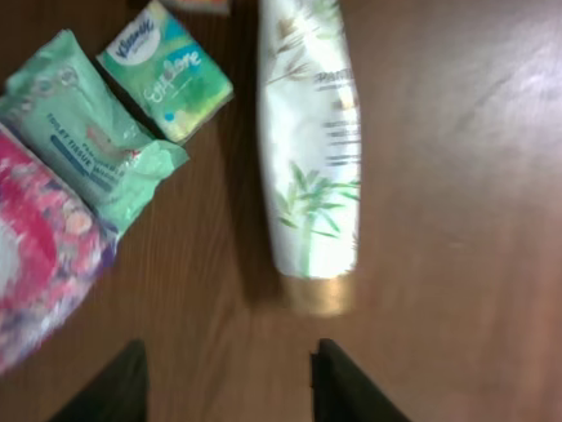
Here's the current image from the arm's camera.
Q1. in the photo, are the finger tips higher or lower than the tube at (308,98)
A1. In the photo, the finger tips appear lower than the tube at (308,98).

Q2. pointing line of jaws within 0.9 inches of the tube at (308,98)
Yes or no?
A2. No

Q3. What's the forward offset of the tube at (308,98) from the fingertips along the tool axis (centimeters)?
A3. 17.6 centimeters more.

